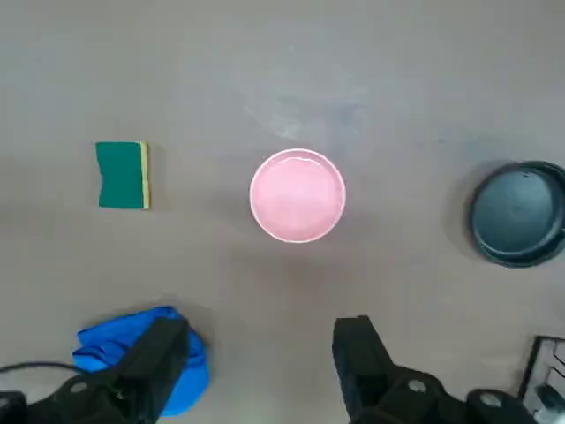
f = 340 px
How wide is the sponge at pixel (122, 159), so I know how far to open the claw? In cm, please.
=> 7.0 cm
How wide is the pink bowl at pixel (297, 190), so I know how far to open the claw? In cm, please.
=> 13.6 cm
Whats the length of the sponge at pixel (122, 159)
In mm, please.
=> 100 mm
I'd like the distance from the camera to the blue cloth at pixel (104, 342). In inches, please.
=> 22.8 in
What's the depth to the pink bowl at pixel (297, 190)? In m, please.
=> 0.513 m
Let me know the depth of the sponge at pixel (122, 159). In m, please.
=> 0.509 m
